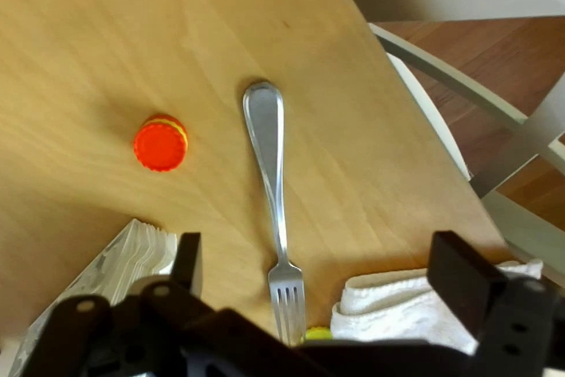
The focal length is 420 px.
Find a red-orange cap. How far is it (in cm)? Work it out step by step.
Pixel: (161, 144)
Edges: (160, 114), (160, 171)
Size in the image = 171 - 114 = 57 px
Real size ≈ 3.6 cm
Depth = focal length × real size / size in the image = 420 × 3.6 / 57 = 26.5 cm
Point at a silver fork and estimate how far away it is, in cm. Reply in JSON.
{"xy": [272, 156], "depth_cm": 27.3}
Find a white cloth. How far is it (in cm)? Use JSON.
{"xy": [398, 312], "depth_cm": 31.9}
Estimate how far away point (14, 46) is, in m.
0.246
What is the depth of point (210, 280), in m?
0.333
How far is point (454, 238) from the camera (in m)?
0.148
